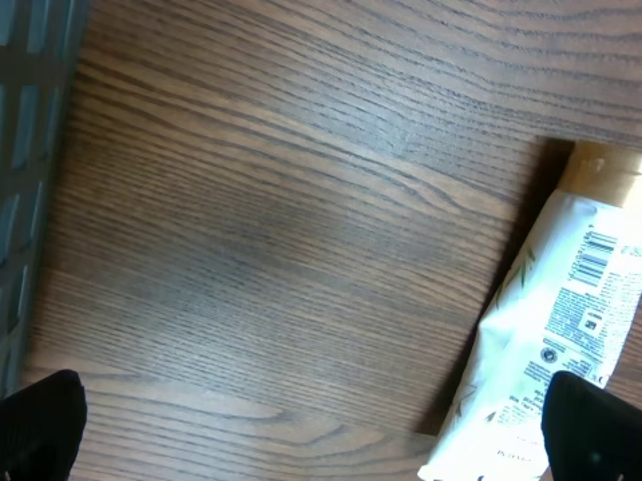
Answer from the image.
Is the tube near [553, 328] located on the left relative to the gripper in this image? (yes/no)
No

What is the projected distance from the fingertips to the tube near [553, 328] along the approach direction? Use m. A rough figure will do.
~0.12m

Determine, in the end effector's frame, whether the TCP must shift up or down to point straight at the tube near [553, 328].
Down

